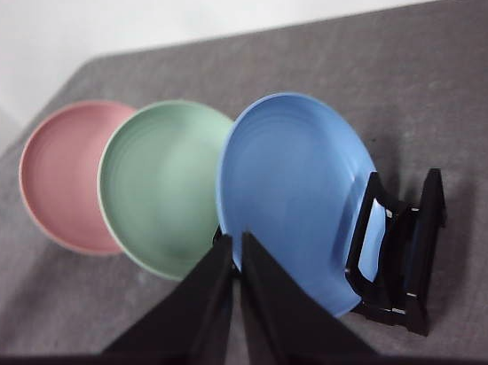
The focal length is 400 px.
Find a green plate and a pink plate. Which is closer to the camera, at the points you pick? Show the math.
Green plate: pixel (160, 159), depth: about 45.1 cm
Pink plate: pixel (63, 150), depth: about 51.7 cm
Comparison: 45.1 < 51.7
Closer: green plate
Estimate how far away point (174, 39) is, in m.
0.888
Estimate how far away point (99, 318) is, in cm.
48.2
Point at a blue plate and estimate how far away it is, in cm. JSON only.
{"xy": [295, 167], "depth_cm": 34.2}
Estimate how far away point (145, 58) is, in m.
0.919
